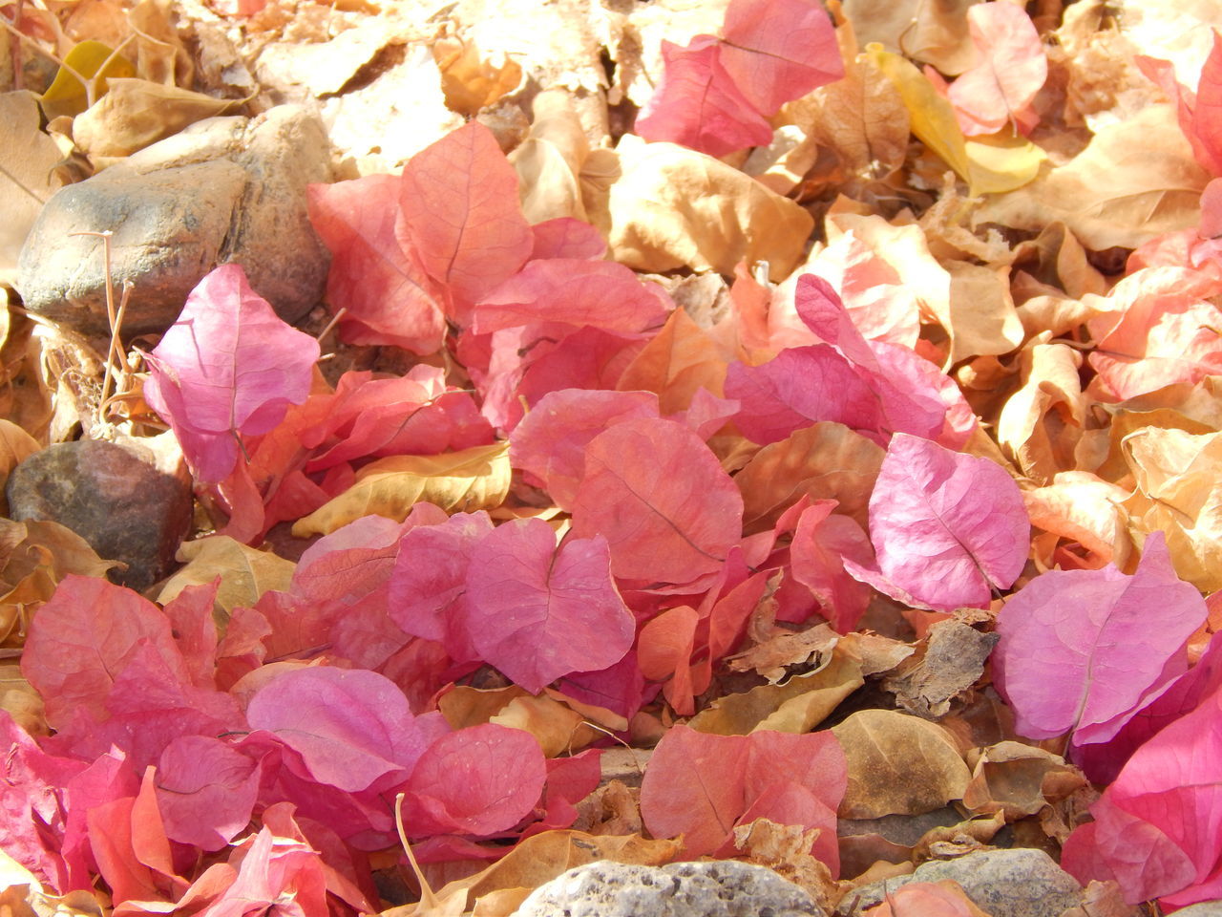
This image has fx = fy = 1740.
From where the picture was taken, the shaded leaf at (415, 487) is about 12.2 inches away.
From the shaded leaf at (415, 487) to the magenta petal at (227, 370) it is 1.5 inches.
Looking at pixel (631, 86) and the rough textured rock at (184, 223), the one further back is pixel (631, 86).
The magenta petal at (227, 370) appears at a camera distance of 11.9 inches.
